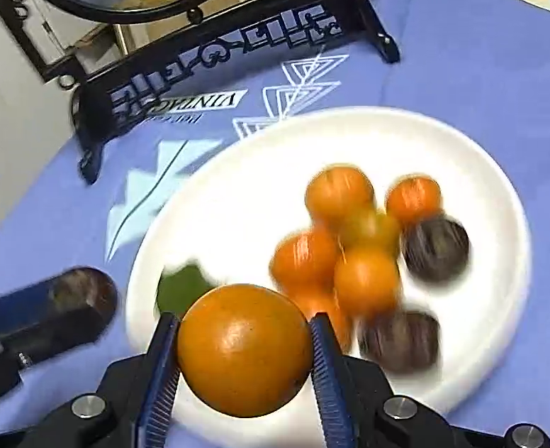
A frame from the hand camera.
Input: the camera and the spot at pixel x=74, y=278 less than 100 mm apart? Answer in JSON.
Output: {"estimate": false}
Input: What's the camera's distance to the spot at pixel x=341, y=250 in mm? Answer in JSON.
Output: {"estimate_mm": 251}
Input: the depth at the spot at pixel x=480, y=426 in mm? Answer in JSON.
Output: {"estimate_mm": 189}
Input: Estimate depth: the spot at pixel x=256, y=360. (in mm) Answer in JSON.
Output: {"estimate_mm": 104}
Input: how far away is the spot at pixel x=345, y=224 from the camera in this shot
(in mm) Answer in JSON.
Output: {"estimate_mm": 263}
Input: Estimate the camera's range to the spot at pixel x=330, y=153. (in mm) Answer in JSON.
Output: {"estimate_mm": 342}
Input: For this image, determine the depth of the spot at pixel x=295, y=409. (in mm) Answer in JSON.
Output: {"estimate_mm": 225}
